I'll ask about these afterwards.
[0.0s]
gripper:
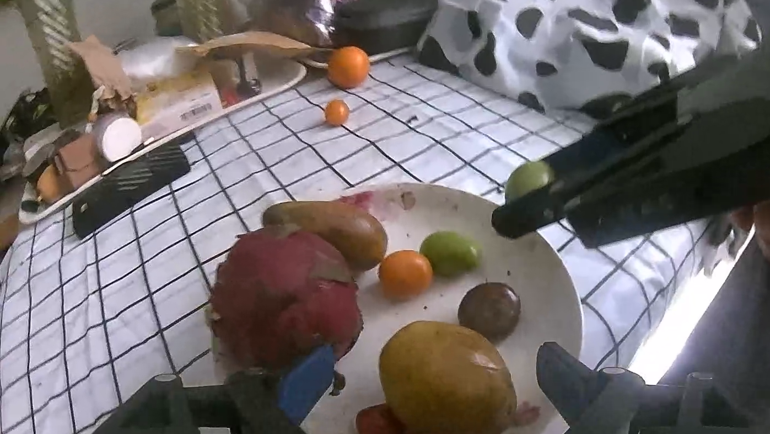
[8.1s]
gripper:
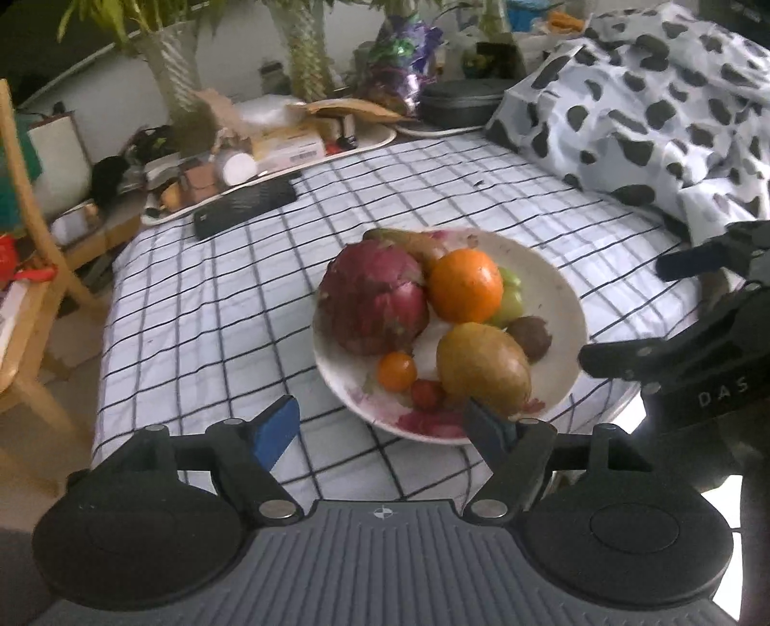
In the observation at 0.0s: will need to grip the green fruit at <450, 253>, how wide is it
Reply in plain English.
About 3.0cm.
